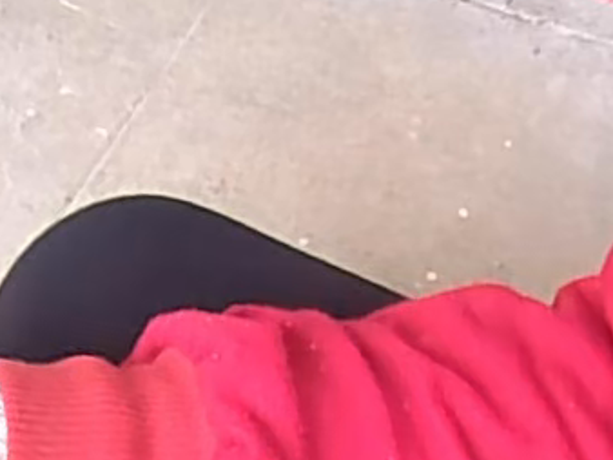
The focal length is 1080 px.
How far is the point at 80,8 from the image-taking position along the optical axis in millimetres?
698

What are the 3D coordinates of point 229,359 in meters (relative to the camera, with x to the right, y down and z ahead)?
(-0.020, 0.033, 0.281)

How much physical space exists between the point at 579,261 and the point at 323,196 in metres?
0.152

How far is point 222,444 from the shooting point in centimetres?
27.1

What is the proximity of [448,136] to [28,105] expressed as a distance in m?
0.261

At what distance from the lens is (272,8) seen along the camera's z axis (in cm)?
71.1

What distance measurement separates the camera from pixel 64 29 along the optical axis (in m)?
0.686

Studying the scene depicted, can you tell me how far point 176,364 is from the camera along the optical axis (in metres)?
0.297

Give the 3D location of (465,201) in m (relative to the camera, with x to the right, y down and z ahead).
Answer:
(0.094, -0.018, 0.648)

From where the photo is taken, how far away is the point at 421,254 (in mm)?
626

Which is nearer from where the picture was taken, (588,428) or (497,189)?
(588,428)

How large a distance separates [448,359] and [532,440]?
1.26 inches

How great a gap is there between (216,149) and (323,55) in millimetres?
105

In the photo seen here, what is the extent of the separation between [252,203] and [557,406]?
339mm

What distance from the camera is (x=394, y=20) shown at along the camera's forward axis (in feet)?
2.367

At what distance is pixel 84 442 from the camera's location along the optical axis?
0.268 metres

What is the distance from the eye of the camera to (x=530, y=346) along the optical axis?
12.86 inches

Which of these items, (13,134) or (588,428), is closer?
(588,428)

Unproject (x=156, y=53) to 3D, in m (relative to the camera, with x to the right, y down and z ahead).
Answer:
(-0.097, -0.114, 0.684)

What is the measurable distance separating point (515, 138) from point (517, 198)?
0.148 ft
